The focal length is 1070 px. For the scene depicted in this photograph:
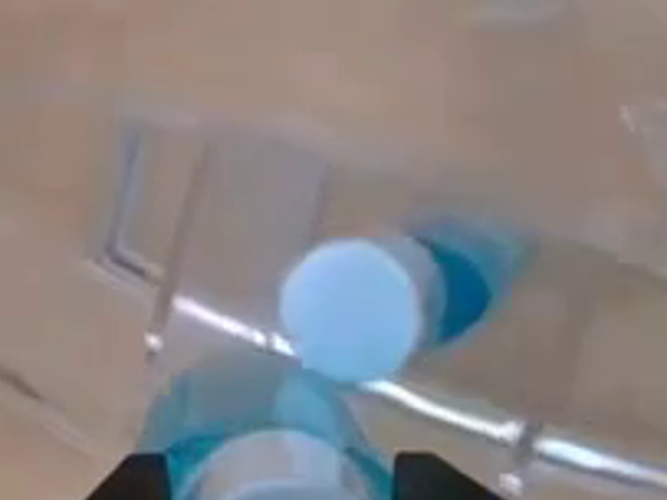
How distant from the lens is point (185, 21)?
26.3cm

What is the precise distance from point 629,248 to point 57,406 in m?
0.155

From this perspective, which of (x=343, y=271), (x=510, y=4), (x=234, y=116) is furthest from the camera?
(x=234, y=116)

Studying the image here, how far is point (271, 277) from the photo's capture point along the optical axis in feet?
0.877

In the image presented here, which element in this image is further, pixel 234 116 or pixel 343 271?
pixel 234 116

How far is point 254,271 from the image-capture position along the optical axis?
0.880ft

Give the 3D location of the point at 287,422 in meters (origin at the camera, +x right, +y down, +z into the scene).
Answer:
(-0.005, 0.018, 0.111)

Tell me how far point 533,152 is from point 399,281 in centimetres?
8.3

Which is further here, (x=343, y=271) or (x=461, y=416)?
(x=461, y=416)

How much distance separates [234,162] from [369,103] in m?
0.036

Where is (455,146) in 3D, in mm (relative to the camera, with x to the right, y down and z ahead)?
(27, -23, 250)

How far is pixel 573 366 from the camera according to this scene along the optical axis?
0.250 m

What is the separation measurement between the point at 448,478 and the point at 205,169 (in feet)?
0.586

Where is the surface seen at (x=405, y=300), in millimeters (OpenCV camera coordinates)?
(11, 8, 174)

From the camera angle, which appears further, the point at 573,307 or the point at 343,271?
the point at 573,307

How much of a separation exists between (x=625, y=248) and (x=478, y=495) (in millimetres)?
158

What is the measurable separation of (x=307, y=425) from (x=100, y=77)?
0.597ft

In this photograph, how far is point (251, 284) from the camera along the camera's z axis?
10.59 inches

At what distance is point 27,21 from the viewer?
27.5cm

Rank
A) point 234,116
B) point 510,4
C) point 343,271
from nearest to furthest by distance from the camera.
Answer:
point 343,271 < point 510,4 < point 234,116

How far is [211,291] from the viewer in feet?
0.892

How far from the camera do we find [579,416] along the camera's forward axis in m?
0.252

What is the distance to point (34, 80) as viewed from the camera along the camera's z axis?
0.277 m
